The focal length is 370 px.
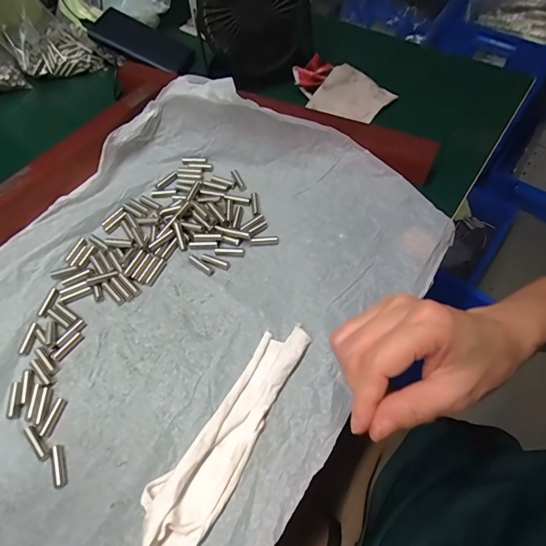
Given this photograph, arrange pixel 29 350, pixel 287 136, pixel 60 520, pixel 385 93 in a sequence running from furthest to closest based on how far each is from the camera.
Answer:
pixel 385 93 > pixel 287 136 > pixel 29 350 > pixel 60 520

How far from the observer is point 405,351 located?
18.4cm

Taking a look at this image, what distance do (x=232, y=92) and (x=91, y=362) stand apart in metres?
0.276

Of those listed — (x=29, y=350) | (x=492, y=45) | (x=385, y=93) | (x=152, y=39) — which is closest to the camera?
(x=29, y=350)

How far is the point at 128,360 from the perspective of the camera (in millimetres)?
313

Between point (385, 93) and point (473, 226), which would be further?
point (473, 226)

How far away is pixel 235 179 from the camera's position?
404 millimetres

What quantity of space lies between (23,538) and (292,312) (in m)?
0.249

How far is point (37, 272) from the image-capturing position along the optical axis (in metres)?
0.356

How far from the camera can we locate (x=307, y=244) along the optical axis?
35.5 cm

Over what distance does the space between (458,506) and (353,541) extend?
0.112 meters

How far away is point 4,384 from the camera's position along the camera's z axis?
308 mm

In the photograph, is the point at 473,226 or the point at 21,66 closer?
the point at 21,66

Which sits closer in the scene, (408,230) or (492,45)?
(408,230)

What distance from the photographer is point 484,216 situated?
1.267 meters

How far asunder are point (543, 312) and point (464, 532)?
0.187m

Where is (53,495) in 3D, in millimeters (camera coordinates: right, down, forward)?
(-157, 159, 265)

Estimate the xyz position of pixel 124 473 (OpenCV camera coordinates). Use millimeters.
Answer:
(-106, 144, 264)

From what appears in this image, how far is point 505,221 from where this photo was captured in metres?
1.271

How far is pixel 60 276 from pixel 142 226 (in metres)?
0.090

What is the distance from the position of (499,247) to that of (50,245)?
54.55 inches

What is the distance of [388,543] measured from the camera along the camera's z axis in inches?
13.05

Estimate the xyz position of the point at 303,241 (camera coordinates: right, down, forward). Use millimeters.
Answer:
(29, -31, 358)
